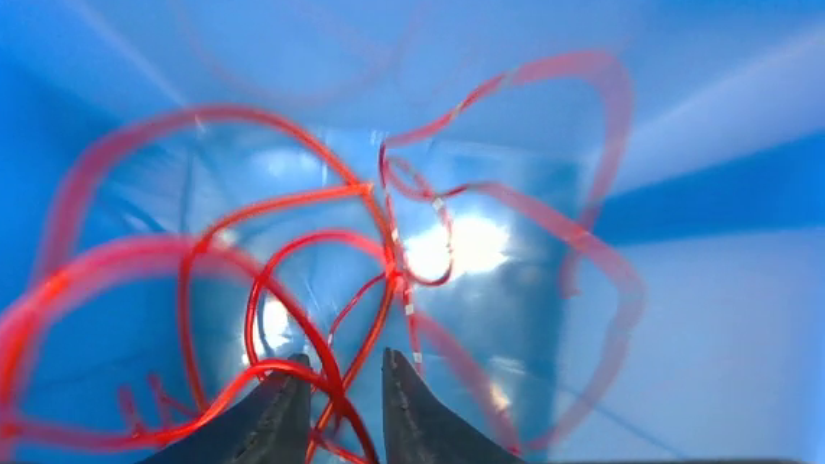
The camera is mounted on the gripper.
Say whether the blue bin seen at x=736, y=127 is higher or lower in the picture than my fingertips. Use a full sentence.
In the picture, the blue bin seen at x=736, y=127 appears higher than the fingertips.
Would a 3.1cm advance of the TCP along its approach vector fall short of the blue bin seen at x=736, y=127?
nope
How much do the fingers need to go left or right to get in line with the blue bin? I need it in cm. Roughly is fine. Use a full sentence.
Seen from the wrist camera, the blue bin is offset from the fingertips by 8cm right.
